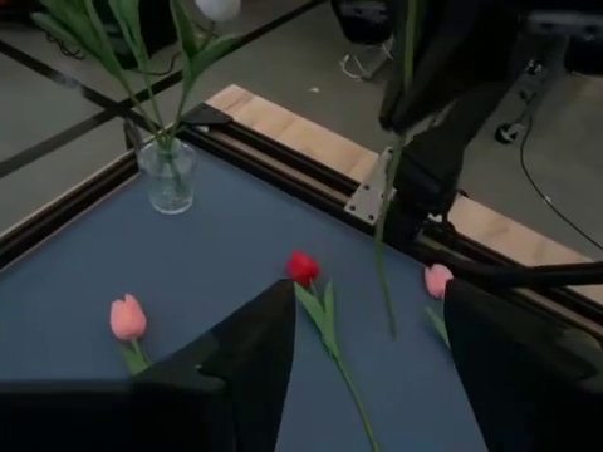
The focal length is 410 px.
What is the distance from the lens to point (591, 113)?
290.2 cm

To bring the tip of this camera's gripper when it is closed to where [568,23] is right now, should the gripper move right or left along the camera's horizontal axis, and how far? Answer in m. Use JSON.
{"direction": "right", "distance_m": 0.110}

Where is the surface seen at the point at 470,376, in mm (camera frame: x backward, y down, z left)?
(-87, 33, -37)

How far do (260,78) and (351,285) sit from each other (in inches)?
83.41

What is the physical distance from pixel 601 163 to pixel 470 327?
10.078 feet

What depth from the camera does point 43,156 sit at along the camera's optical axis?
173.4cm

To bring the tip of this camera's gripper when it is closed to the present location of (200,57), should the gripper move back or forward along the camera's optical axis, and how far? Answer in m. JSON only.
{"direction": "forward", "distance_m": 0.266}

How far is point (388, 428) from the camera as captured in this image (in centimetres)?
41.6

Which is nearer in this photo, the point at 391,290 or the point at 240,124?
the point at 391,290

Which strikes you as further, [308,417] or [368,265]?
[368,265]

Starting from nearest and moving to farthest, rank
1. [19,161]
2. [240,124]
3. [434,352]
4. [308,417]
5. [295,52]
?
[308,417] → [434,352] → [240,124] → [19,161] → [295,52]

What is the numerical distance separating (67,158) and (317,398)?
1.702m

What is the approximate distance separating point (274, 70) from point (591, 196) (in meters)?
2.011

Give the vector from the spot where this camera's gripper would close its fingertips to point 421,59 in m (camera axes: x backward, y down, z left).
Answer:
(-0.103, -0.108, -0.044)

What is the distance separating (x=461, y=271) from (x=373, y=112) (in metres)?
1.975

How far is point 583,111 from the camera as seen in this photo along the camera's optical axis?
2913 millimetres

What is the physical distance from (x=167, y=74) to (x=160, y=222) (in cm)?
198.0

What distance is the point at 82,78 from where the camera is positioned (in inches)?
83.29

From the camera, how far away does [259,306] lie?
0.288 feet

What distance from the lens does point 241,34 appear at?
2704mm

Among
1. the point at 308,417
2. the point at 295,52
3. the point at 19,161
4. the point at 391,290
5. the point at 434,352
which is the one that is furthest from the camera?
the point at 295,52

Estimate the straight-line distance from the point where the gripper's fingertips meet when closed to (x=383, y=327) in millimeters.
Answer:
408

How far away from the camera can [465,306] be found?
0.088 m

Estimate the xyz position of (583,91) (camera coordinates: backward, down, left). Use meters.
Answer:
(-3.165, -1.120, -2.333)

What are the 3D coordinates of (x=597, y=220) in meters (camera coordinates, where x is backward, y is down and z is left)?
(-2.079, -0.031, -1.616)

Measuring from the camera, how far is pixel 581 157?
2.477 m

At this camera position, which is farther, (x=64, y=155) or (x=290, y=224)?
(x=64, y=155)
